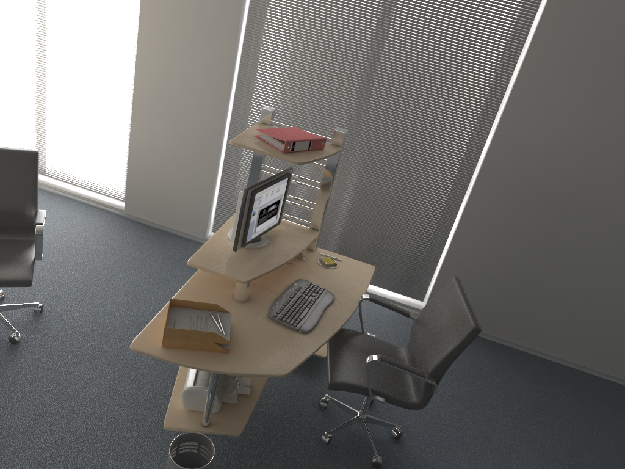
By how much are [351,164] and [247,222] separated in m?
1.57

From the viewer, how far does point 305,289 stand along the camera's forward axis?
313 cm

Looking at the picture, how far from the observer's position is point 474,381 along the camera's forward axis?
3972mm

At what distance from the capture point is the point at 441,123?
3991 millimetres

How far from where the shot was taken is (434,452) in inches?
129

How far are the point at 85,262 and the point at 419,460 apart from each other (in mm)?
2794

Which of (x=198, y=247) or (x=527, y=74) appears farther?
(x=198, y=247)

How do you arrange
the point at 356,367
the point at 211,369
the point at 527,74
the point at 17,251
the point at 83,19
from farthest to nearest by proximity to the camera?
1. the point at 83,19
2. the point at 527,74
3. the point at 17,251
4. the point at 356,367
5. the point at 211,369

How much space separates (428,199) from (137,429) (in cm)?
263

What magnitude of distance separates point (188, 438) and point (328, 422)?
1023 millimetres

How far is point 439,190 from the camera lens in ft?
13.8

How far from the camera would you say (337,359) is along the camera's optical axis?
2990mm

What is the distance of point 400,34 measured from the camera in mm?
3810

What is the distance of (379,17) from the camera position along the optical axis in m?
3.80

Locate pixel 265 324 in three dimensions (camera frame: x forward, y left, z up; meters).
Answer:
(2.81, 0.25, -0.47)

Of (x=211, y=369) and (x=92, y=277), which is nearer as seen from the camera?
(x=211, y=369)

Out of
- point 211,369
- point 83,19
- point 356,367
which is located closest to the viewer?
point 211,369

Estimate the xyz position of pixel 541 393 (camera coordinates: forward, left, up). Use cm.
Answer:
(403, -171, -119)

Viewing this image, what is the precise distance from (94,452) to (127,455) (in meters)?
0.16

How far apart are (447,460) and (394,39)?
111 inches

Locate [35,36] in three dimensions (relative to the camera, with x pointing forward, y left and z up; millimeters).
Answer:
(4489, 2296, 1637)

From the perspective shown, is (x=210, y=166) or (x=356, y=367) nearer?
(x=356, y=367)

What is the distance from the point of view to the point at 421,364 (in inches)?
115
